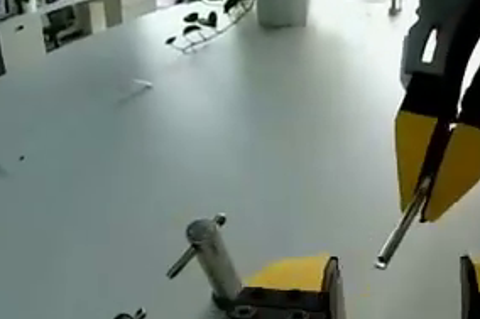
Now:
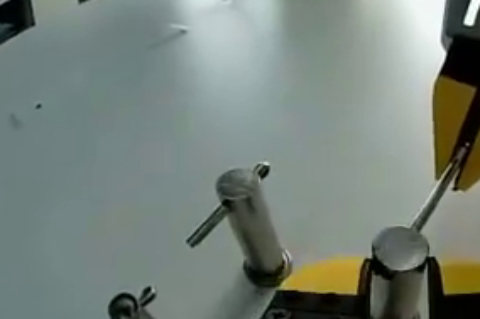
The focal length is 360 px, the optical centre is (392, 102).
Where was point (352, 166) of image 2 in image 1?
[298, 211]
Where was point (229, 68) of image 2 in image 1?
[191, 124]
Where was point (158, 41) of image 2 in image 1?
[125, 96]
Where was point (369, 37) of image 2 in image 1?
[316, 91]
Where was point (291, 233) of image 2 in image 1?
[249, 269]
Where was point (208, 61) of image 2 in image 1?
[172, 118]
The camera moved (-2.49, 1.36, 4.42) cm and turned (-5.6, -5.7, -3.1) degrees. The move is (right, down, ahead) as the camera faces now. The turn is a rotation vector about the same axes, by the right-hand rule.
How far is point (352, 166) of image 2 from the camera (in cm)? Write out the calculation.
Same point in image 1: (298, 211)
Lens distortion: too large to triangulate
Depth: about 24.7 cm
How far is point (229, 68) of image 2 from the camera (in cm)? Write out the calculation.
Same point in image 1: (191, 124)
Lens distortion: too large to triangulate
Depth: about 36.6 cm
